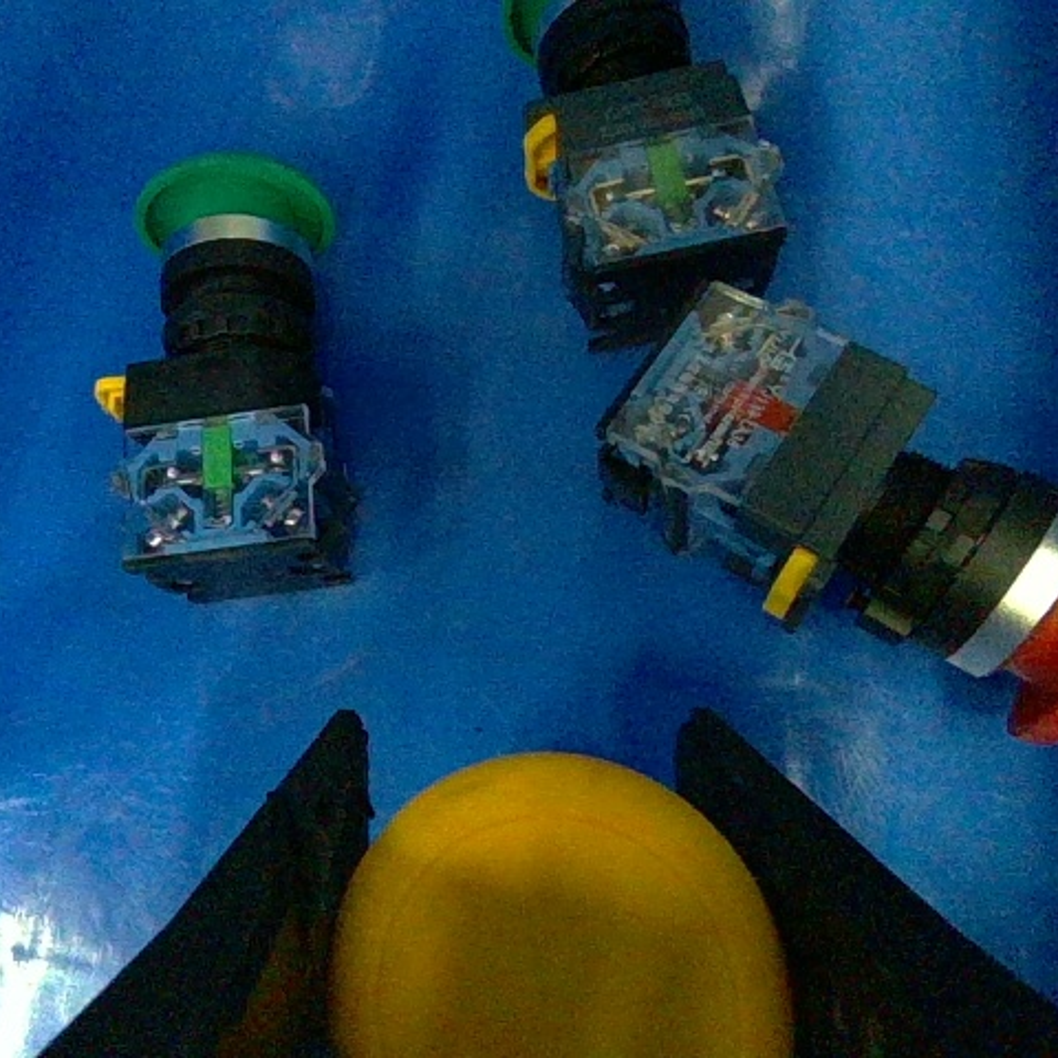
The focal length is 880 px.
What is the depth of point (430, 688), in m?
0.15
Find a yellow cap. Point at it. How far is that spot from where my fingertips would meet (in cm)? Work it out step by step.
Where the fingertips would meet: pixel (510, 726), depth ≈ 10.2 cm
Yellow cap: pixel (549, 909), depth ≈ 7.2 cm
Ahead = object depth - fingertip depth = 7.2 - 10.2 = -3.0 cm
Right of the fingertips ≈ 0.1 cm
Down from the fingertips ≈ 0.9 cm
Straight-line distance = √(ahead² + right² + down²) = √((-3.0)² + 0.1² + 0.9²) = 3.1 cm
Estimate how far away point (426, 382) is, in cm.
17.7
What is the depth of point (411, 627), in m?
0.16
